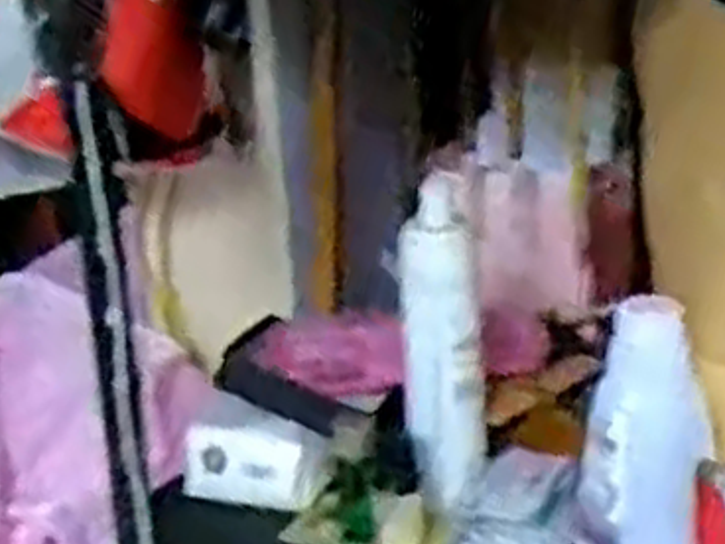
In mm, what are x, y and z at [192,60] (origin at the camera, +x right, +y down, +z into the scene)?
(-109, -136, 889)

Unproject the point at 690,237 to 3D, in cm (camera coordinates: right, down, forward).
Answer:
(14.9, -1.6, 64.7)

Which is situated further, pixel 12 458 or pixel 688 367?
pixel 12 458

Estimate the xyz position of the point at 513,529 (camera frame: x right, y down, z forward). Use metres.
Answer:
(0.072, 0.123, 0.683)

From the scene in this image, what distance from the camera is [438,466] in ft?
2.36

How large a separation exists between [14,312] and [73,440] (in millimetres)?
113

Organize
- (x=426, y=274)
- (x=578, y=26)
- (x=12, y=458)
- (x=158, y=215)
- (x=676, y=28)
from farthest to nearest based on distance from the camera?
(x=158, y=215)
(x=12, y=458)
(x=578, y=26)
(x=426, y=274)
(x=676, y=28)

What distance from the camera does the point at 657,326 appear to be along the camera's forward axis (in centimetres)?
64.3

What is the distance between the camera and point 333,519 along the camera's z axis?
2.408 ft

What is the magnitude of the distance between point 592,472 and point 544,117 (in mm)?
244

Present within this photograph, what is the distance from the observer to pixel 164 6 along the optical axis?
85.2 cm

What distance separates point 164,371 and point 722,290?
48.3cm

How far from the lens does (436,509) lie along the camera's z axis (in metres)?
0.72

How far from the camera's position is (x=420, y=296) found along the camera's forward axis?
27.81 inches

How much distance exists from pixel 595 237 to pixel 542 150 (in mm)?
62

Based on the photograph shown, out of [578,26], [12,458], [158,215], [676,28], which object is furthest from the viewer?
[158,215]

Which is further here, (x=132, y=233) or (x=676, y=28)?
(x=132, y=233)

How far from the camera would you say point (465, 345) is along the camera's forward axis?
2.362 ft

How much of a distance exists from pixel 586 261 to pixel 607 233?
0.02 metres

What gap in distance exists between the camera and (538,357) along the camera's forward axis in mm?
779

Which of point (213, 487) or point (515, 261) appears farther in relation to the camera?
point (515, 261)

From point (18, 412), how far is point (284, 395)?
0.34 metres

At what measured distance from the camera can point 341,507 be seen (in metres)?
0.73
